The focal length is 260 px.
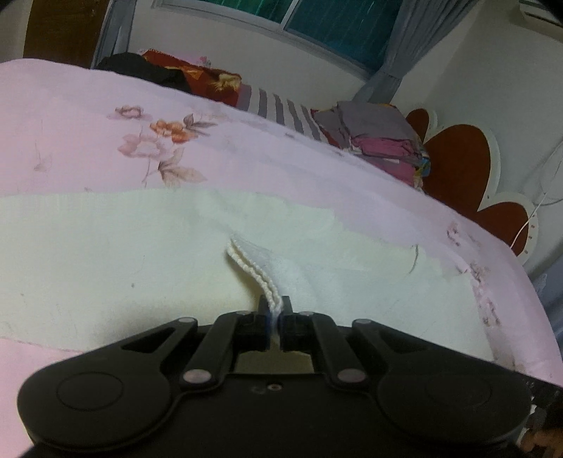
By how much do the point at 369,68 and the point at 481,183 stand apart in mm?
1128

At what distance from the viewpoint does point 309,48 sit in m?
1.404

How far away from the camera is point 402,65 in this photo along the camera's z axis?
1382 millimetres

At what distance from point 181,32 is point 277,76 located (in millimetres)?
737

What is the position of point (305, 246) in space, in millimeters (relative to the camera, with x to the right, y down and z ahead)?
(27, 7, 234)

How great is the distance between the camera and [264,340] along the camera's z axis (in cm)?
10.1

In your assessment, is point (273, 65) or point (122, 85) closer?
point (122, 85)

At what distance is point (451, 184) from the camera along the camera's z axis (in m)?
1.224

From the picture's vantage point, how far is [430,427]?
0.036 meters

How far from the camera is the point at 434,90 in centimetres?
149.6

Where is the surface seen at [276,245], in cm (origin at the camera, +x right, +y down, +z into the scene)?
(0.0, 0.6, 21.9)

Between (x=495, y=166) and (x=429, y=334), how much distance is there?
4.272 ft

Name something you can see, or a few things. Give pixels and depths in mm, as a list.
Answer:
- pink floral bedspread (70, 148): 180 mm
- red heart-shaped headboard (457, 166): 1190 mm
- cream knitted garment (106, 254): 144 mm

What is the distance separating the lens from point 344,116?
55.14 inches

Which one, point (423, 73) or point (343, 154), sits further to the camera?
point (423, 73)

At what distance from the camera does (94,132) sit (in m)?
0.206

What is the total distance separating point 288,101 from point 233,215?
1.630 metres

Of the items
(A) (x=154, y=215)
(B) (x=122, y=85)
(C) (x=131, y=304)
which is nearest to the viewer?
(C) (x=131, y=304)
